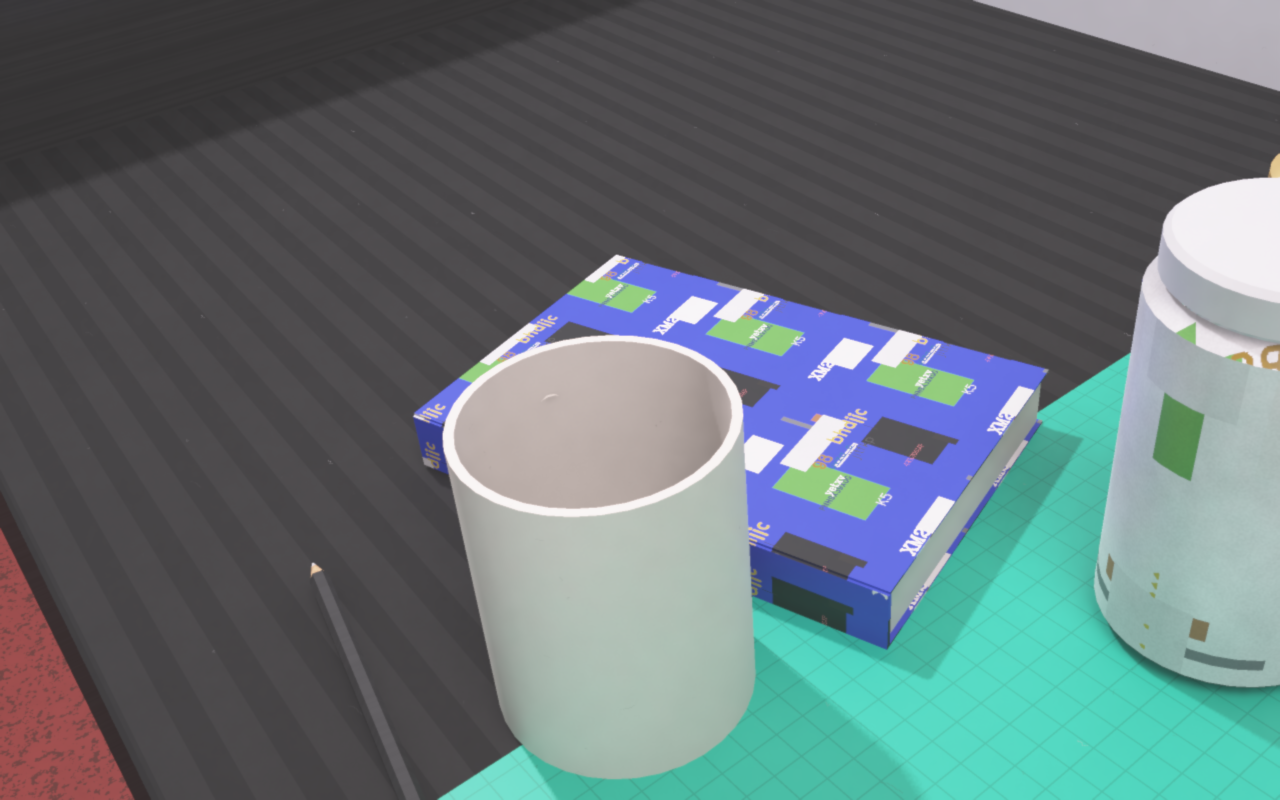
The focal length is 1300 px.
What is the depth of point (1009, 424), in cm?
48.4
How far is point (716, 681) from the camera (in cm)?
39.2
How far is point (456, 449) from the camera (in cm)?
37.5
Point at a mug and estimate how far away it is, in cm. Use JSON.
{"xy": [613, 586], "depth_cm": 35.3}
